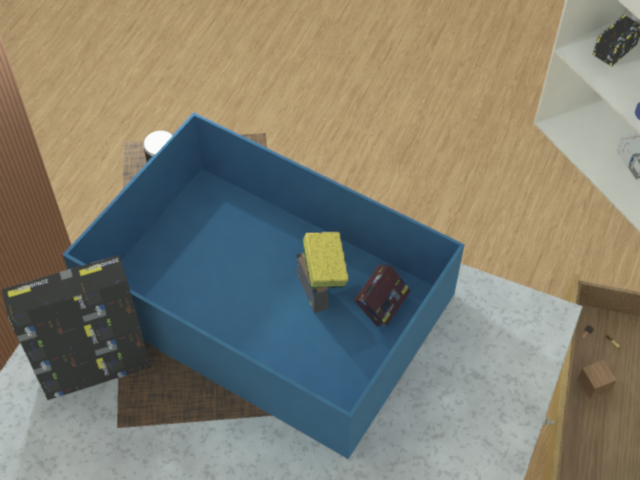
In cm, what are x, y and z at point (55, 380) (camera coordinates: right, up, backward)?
(-46.7, -24.8, -184.1)

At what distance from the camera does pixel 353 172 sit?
3127 millimetres

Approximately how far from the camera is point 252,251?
2070mm

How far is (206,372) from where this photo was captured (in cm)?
189.5

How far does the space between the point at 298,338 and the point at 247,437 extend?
21.6cm

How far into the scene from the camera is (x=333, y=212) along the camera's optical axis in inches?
79.98

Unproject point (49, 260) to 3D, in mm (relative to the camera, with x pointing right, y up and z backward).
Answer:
(-688, -52, -2656)

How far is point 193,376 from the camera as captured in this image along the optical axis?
1.92 m

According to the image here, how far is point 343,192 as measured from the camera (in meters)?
1.96

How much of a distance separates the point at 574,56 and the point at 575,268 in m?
0.60

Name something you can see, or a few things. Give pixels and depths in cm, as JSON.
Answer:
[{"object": "box", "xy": [78, 327], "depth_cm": 173.6}]

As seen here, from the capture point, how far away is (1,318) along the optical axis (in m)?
2.52

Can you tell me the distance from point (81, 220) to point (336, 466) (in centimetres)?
147.4

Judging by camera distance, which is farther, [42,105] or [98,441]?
[42,105]

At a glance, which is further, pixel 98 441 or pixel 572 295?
pixel 572 295

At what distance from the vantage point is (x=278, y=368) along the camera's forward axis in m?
1.92

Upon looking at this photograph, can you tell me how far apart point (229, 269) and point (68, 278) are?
428 mm

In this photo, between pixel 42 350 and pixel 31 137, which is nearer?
pixel 42 350
